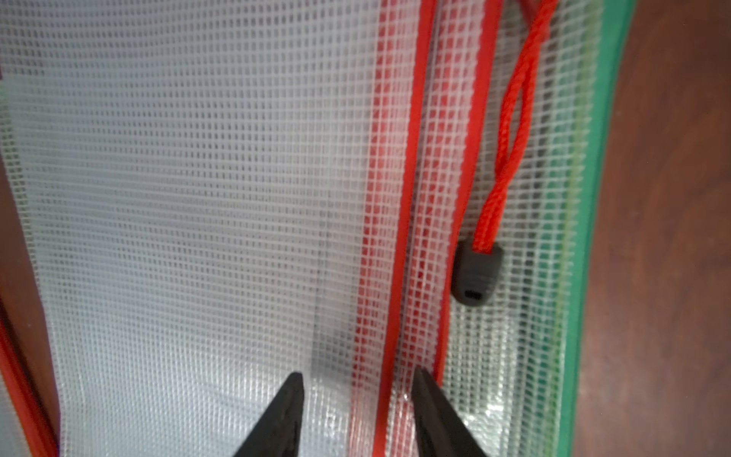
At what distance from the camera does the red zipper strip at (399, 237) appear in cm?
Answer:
8.9 cm
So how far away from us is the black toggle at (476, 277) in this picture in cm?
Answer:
8.4 cm
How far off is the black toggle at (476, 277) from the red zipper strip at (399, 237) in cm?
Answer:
2.8 cm
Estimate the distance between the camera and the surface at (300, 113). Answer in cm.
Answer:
9.1 cm
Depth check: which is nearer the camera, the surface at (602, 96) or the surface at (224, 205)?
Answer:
The surface at (602, 96)
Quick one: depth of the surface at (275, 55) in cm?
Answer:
9.0 cm
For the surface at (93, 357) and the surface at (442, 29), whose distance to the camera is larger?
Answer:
The surface at (93, 357)
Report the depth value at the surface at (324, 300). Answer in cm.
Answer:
10.0 cm
